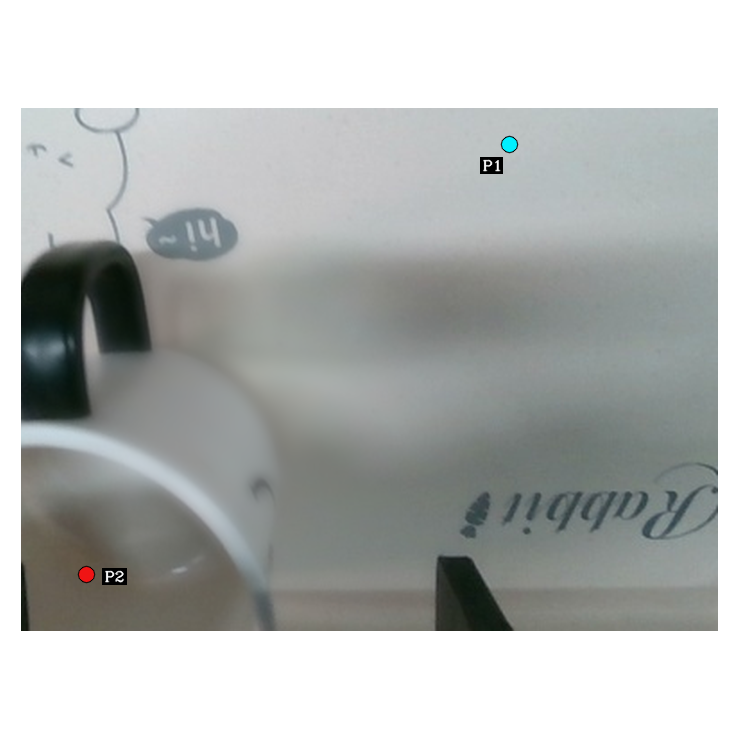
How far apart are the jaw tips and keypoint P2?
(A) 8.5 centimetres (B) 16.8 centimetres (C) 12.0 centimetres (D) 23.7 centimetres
A

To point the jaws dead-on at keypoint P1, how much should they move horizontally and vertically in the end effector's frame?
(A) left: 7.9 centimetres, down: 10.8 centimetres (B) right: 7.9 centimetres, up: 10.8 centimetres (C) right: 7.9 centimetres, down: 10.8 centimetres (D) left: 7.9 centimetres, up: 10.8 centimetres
B

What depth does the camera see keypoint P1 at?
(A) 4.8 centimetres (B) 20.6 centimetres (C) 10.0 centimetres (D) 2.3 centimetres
B

